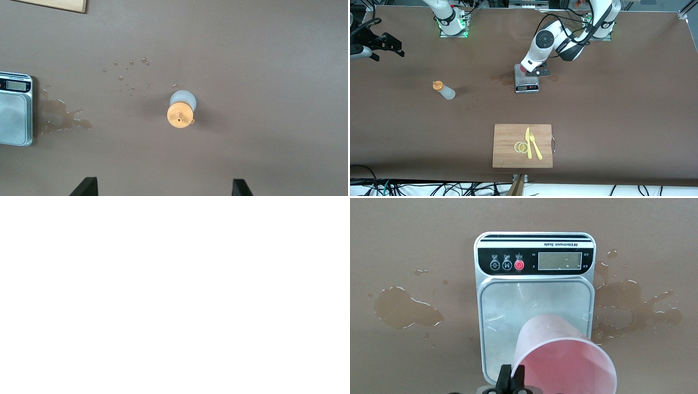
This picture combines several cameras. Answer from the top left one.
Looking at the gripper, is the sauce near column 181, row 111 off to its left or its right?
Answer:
right
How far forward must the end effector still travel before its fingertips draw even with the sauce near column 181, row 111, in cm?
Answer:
about 29.7cm
